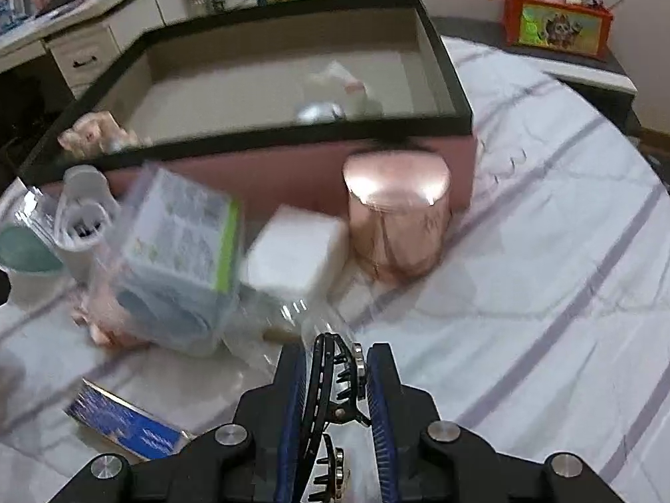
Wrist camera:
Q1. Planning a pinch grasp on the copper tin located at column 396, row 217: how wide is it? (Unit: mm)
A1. Something like 46 mm.

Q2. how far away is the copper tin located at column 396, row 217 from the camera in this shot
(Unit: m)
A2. Maybe 0.166 m.

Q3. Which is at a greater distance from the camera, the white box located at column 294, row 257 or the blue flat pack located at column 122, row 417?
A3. The white box, it's more distant.

